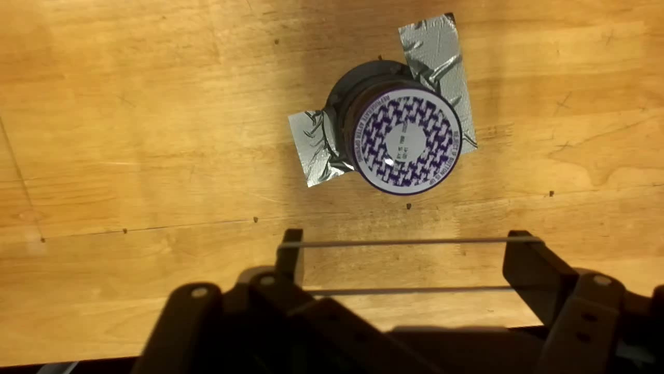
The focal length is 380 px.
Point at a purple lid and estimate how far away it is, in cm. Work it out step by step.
Location: (406, 135)
Endpoints: (354, 141), (461, 141)
Size in the image = 461 − 354 = 107 px
Actual size ≈ 6.6 cm
Distance = focal length × actual size / size in the image = 380 × 6.6 / 107 = 23.4 cm
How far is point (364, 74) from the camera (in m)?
0.339
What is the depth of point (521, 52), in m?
0.333
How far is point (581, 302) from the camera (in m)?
0.098
